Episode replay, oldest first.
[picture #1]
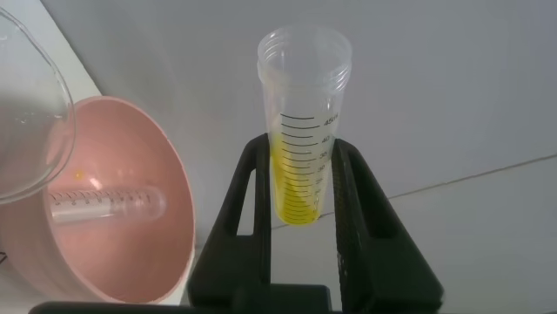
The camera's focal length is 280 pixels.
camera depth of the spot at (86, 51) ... 27.8 centimetres.
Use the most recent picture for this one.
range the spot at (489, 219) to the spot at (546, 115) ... 16.4 centimetres.
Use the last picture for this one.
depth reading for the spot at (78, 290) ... 14.8 centimetres.
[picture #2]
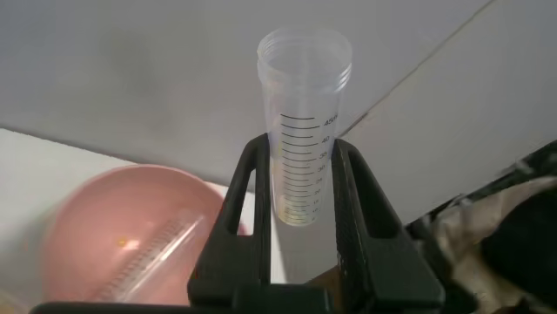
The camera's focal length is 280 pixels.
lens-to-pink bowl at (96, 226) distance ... 22.0 centimetres.
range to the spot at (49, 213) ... 23.4 centimetres.
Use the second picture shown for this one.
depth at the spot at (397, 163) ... 44.1 centimetres.
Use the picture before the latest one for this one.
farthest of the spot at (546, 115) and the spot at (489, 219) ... The spot at (489, 219).
